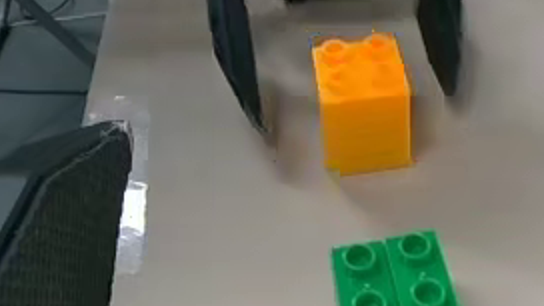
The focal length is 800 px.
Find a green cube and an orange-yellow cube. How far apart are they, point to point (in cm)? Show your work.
Green cube: at (423, 279), depth ≈ 20.1 cm
Orange-yellow cube: at (365, 89), depth ≈ 26.3 cm
Offset in the image plane ≈ 4.7 cm
Depth offset = 26.3 − 20.1 = 6.2 cm
Total distance = √(offset in the image plane² + depth offset²) = √(4.7² + 6.2²) = 7.8 cm
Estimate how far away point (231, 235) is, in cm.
26.5
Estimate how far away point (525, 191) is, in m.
0.27
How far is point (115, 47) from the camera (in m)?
0.36
